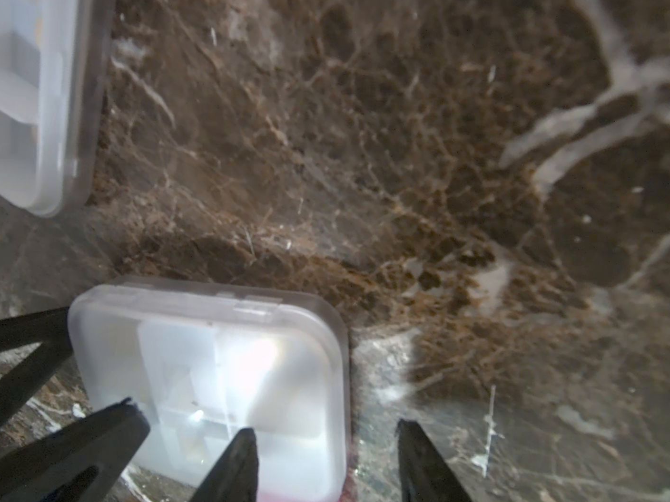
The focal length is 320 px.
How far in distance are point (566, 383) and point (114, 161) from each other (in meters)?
0.15

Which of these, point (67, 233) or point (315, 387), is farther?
point (67, 233)

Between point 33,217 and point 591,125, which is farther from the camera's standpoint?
point 33,217

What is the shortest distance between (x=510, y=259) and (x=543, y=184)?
1.8 cm

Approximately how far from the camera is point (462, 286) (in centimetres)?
8.8

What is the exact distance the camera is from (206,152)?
0.10m

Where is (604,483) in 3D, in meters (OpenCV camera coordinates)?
(0.079, 0.064, 0.094)

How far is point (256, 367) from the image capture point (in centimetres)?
9.1

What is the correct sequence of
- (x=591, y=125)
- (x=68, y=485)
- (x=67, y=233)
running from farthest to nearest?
(x=67, y=233)
(x=68, y=485)
(x=591, y=125)

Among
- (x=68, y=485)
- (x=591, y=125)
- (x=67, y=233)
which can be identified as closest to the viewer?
(x=591, y=125)

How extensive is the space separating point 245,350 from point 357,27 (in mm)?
82

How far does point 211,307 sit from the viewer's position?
9.3 centimetres

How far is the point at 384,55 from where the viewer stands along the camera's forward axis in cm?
7.6

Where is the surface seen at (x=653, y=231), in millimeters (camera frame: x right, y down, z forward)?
(70, -4, 72)

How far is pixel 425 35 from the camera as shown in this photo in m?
0.07

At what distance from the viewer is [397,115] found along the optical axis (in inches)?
3.10

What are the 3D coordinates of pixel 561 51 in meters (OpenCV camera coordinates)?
(0.046, -0.038, 0.067)

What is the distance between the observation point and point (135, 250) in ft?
0.38

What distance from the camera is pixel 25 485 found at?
0.08m

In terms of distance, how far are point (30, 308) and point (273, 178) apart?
0.14 metres

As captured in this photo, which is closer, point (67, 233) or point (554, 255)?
point (554, 255)

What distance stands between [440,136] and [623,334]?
0.212 ft

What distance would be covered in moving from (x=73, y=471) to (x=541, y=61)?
5.95 inches
